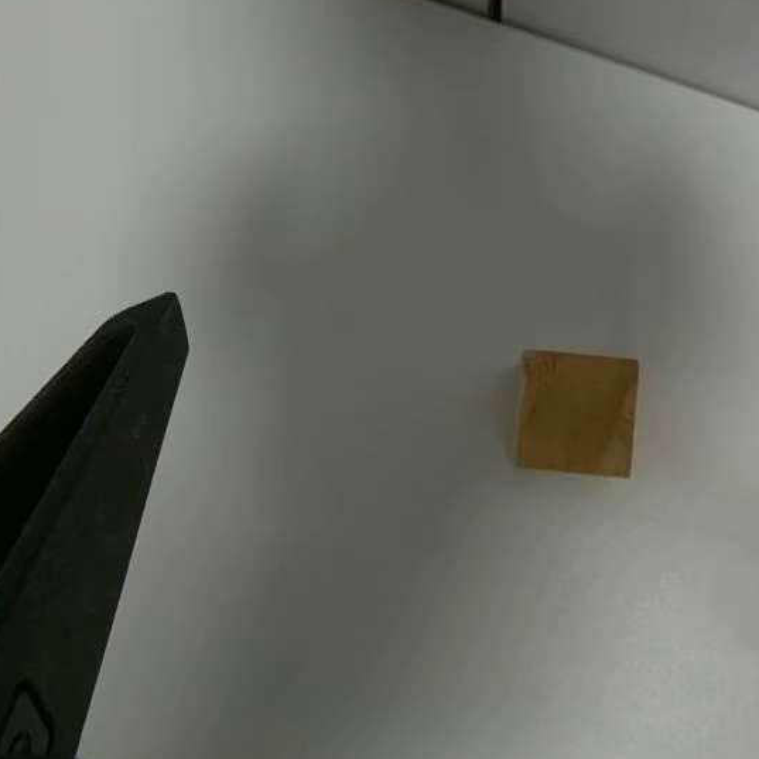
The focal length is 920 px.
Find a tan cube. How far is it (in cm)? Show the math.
Pixel: (577, 412)
Edges: (571, 473), (581, 353)
Size in pixels = sqrt((581 - 571)^2 + (473 - 353)^2) = 120 px
Real size ≈ 2.6 cm
Distance from the camera = focal length * real size / size in pixels = 920 * 2.6 / 120 = 19.9 cm
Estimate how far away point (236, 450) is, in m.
0.227
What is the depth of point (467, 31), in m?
0.238
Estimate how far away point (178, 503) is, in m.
0.226
